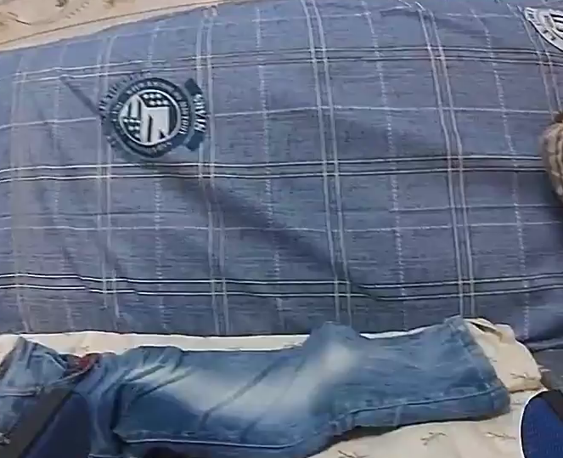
The surface at (491, 360) lies at roughly 20.1 inches from the camera.
The range from the camera to the surface at (288, 441) is 17.7 inches.
In terms of distance to the camera, between the surface at (385, 317) and the surface at (443, 453) the larger belongs to the surface at (385, 317).
The distance between the lens and the surface at (350, 400) is 18.1 inches.
The picture puts the surface at (532, 102) at a depth of 24.8 inches.
